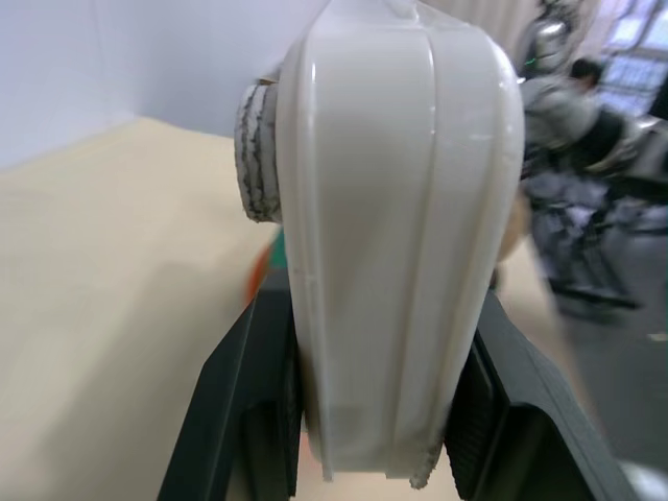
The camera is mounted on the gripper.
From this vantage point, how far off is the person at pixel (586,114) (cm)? Roughly 32.7 centimeters from the viewpoint.
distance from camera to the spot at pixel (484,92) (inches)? 2.1 inches or so.
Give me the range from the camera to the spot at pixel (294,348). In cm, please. That's 6.4 centimeters.
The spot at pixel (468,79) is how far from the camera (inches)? 2.1 inches from the camera.
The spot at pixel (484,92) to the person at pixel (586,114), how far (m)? The distance is about 0.342 meters.
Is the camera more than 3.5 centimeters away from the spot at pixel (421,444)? Yes.
